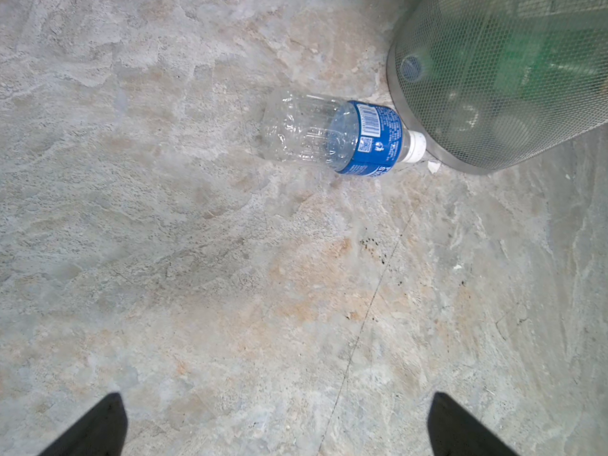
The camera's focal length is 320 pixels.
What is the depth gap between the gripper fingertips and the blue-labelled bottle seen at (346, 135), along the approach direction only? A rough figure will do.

22 centimetres

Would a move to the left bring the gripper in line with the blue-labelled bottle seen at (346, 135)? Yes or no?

no

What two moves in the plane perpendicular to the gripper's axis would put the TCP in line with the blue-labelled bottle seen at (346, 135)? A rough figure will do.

6 centimetres right, 2 centimetres up

